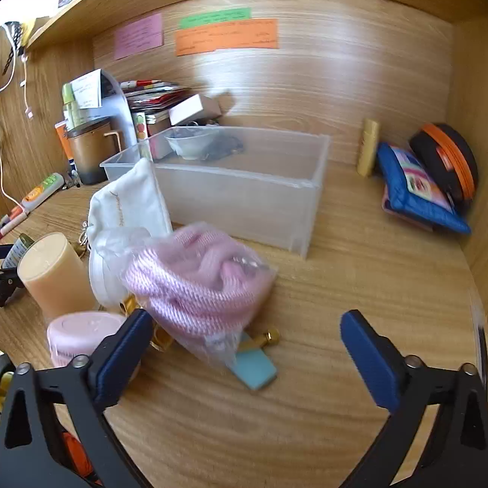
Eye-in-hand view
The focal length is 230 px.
Judging from the image, how far is the bagged pink cloth at pixel [200, 284] from the blue pouch at pixel [418, 190]? (in centimeters) Digits only. Answer: 26.1
What gripper opening do I need for the bagged pink cloth? (in centimeters) Digits only. Answer: 8.0
If I'm looking through this camera, how far away is the blue pouch? (in centimeters) Digits only. Answer: 21.4
